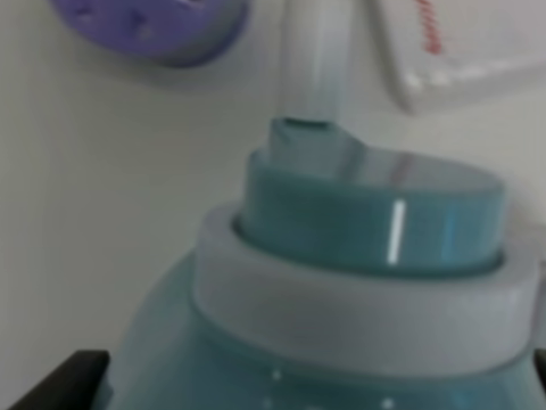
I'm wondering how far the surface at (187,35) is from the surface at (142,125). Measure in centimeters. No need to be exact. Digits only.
9
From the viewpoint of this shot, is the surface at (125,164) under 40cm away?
yes
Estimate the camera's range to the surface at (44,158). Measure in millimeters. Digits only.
308
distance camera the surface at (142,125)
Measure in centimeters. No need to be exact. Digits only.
30
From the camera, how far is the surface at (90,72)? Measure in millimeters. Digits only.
301
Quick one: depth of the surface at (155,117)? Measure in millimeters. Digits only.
297
